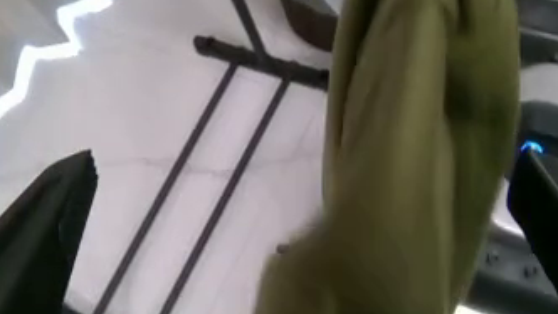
what's the real distance pixel x=294, y=86 to pixel x=310, y=36
Give it in centimetres. Answer in JSON.
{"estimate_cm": 12}
Which of pixel x=113, y=227 or pixel x=157, y=24 is the shorter distance from the camera? Answer in JSON.
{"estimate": "pixel x=113, y=227"}
how far away is pixel x=113, y=34 from pixel x=182, y=12
Give it in centimetres. Answer in JSON.
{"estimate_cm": 20}
Which object has the greater depth, pixel x=113, y=34 or pixel x=294, y=86? Answer in JSON.
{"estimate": "pixel x=113, y=34"}
